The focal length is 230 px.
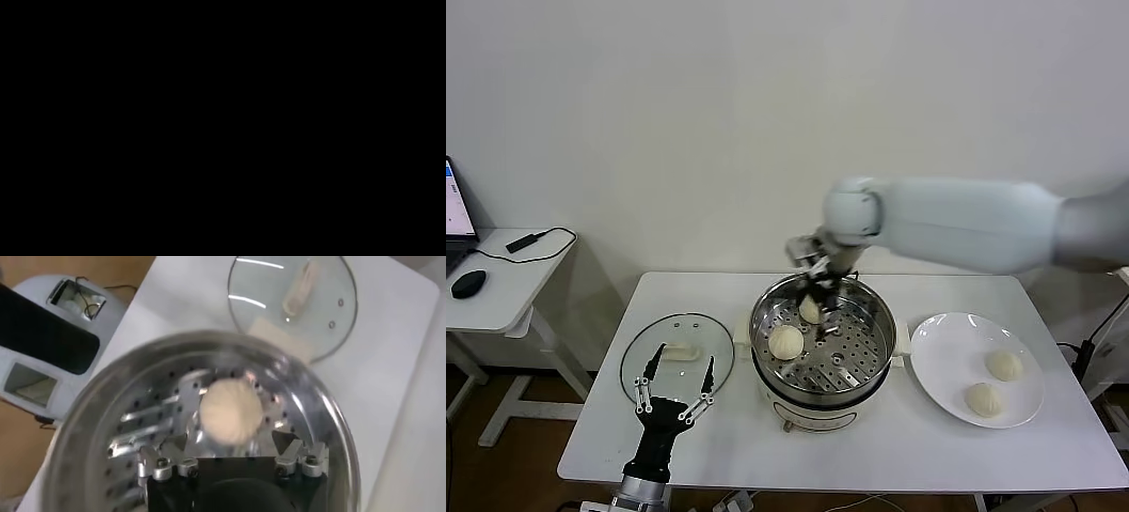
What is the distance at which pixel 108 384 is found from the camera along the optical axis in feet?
0.742

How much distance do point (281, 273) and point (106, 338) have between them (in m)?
0.774

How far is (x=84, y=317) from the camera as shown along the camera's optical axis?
3.230 ft

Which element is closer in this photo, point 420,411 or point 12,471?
point 420,411

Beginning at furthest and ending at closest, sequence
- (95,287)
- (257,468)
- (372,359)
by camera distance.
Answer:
(95,287) → (372,359) → (257,468)

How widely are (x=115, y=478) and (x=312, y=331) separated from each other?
0.435m

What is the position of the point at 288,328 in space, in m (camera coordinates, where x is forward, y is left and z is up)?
(0.470, -0.130, 0.122)

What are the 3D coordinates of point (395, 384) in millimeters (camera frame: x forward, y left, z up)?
(487, -367, 7)

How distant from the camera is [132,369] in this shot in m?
0.248

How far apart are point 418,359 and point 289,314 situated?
30.9cm

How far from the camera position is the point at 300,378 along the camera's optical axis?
249 mm

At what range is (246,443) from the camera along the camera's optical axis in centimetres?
28.7

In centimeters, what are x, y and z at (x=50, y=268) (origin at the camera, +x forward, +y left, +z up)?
(119.4, 91.4, 62.7)

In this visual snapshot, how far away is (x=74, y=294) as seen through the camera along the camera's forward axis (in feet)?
3.263

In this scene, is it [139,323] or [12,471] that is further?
[12,471]

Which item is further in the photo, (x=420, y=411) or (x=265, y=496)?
(x=420, y=411)

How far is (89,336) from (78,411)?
2.708 feet

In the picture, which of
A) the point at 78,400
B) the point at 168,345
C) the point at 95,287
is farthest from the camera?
the point at 95,287

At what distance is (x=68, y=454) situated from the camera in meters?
0.221

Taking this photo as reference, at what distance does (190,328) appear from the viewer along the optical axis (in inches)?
17.57

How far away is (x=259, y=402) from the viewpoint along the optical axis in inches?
10.57

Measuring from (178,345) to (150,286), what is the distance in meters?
0.271

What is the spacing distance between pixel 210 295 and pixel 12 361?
88.2 centimetres
